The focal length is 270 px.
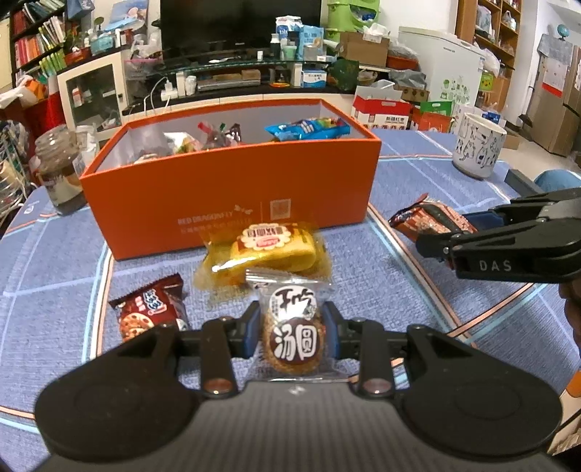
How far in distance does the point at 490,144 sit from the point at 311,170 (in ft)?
1.206

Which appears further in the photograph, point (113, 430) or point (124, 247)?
point (124, 247)

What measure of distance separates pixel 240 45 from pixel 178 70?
0.431 m

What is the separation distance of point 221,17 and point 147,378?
71.48 inches

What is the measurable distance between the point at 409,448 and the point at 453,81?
83.69 inches

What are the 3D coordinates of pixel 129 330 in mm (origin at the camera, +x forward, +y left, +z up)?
(161, 124, -65)

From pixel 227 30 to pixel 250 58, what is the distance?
272mm

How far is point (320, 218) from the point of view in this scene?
0.278 meters

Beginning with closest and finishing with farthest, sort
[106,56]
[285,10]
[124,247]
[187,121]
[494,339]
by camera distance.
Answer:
[494,339], [124,247], [187,121], [106,56], [285,10]

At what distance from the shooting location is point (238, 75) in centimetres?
130.1

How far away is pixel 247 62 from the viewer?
4.097ft

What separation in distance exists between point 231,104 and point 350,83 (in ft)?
4.240

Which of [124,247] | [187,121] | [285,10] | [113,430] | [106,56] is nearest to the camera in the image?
[113,430]

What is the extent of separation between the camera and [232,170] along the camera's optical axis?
214mm

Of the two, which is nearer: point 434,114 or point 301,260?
point 301,260

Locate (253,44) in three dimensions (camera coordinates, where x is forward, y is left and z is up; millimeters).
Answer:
(1321, 284, 1206)

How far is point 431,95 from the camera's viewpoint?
4.881 feet

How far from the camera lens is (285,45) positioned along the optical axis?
1252 millimetres

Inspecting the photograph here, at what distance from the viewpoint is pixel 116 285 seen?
0.724 feet

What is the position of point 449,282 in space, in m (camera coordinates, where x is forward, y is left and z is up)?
(0.243, -0.151, -0.041)

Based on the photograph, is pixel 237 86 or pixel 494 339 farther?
pixel 237 86

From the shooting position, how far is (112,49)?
0.934m

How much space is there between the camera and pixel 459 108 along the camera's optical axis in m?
1.515
